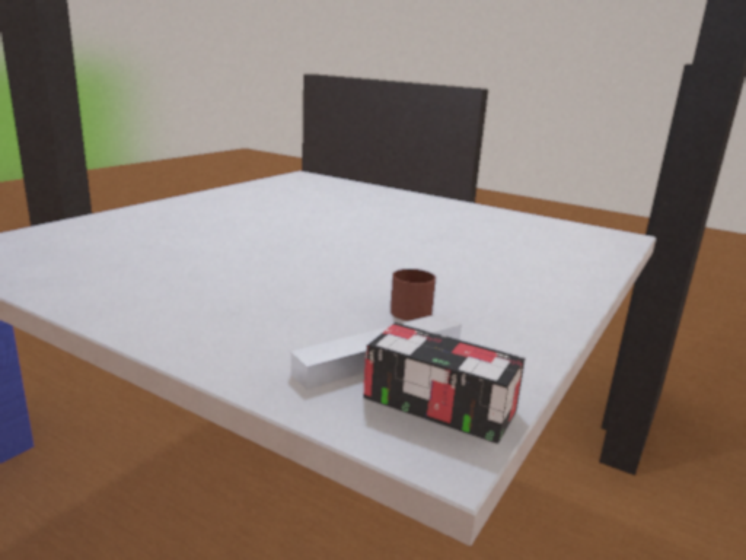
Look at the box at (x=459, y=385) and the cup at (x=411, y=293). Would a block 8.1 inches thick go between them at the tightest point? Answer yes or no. no
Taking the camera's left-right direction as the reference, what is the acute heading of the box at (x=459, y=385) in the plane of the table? roughly 28°
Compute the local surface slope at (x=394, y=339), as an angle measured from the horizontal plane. roughly 0°
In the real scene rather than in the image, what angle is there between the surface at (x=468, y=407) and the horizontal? roughly 90°
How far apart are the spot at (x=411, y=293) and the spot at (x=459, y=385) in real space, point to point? roughly 8.0 inches
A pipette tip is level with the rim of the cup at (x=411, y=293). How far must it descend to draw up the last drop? roughly 1.7 inches
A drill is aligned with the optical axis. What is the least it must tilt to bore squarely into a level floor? roughly 69°
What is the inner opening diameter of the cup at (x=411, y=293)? roughly 1.8 inches
